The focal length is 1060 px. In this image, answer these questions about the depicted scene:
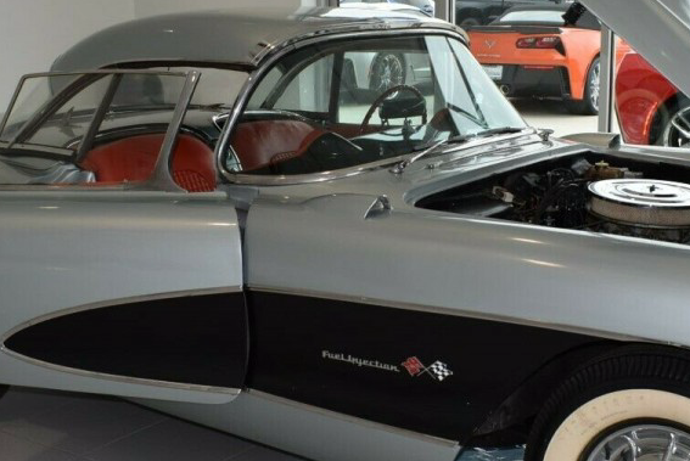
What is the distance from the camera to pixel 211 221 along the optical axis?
9.89ft

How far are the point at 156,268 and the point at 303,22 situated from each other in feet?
3.28

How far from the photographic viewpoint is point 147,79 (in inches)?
137

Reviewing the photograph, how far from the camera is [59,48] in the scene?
831cm

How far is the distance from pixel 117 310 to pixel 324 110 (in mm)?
968

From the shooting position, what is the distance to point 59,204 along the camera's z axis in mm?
3308

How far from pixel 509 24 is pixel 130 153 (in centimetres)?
463

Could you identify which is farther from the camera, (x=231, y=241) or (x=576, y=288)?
(x=231, y=241)

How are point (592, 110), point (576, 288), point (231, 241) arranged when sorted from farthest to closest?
point (592, 110) > point (231, 241) > point (576, 288)

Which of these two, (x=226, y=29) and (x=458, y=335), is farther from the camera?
(x=226, y=29)

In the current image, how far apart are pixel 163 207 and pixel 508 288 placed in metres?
1.11

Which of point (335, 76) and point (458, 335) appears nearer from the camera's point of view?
point (458, 335)

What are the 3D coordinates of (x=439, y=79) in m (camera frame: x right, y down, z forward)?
(0.33, -0.52, 3.69)

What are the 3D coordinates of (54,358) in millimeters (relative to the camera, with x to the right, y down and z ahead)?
(-867, 382, 3228)

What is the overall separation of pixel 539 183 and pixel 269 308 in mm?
1004

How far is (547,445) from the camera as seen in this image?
2.56 meters

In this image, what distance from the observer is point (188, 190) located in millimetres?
3313

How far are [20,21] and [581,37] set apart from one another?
4088 millimetres

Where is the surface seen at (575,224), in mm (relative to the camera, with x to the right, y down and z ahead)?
(701, -19, 3213)

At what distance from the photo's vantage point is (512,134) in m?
3.73

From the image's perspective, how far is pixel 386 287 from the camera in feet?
8.91

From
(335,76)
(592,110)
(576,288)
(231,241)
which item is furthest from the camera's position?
(592,110)

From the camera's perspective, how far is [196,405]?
10.4ft
